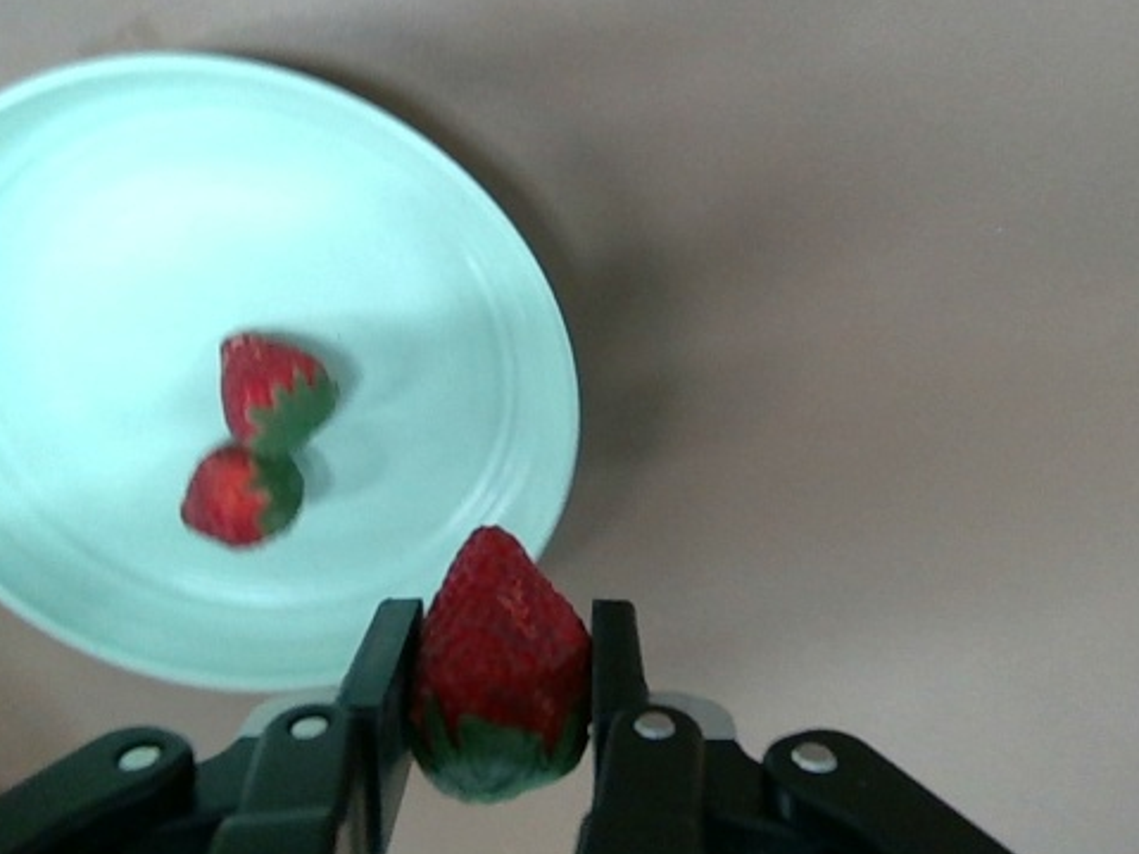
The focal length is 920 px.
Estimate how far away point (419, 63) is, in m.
0.246
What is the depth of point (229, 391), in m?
0.256
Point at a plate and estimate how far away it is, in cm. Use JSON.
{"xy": [117, 212], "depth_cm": 25.4}
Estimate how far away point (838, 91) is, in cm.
25.0
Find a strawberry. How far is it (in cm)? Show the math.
Location: (502, 657)
Edge pixels: (499, 526), (499, 800)
Size in pixels = 800 - 526 = 274 px
True size ~ 4.3 cm
Depth = focal length * true size / size in pixels = 920 * 4.3 / 274 = 14.4 cm
